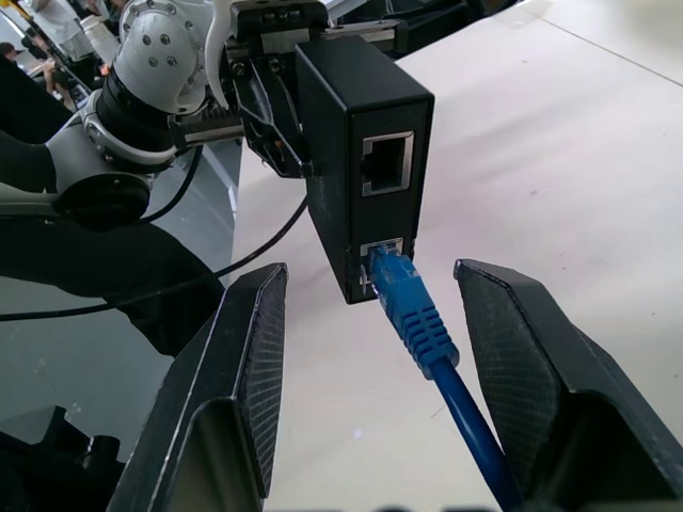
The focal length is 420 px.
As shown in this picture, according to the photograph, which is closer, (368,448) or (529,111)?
(368,448)

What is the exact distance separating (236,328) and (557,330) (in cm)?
5.1

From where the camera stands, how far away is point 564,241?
0.840 ft

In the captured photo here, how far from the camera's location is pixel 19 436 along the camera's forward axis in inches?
21.09

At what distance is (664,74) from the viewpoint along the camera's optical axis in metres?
0.317

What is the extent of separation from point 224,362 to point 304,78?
0.087m

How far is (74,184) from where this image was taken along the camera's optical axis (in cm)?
27.4

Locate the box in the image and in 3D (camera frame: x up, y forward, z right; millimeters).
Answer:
(363, 160), at (22, 99, 7)

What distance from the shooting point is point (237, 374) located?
6.0 cm

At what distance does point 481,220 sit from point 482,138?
0.108 meters

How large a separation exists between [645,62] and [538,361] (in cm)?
39.3

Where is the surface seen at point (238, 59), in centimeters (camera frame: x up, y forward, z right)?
(7.4, 15.8, -3.7)

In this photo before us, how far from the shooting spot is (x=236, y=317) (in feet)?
0.232

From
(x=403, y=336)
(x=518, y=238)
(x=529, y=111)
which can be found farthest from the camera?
(x=529, y=111)

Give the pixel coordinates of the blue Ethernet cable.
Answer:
(418, 321)

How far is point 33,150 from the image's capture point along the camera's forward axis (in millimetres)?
270

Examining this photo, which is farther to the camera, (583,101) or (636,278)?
(583,101)

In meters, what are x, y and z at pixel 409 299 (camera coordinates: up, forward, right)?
(-0.010, 0.093, 0.016)

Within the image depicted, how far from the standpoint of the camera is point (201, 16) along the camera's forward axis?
22.1cm
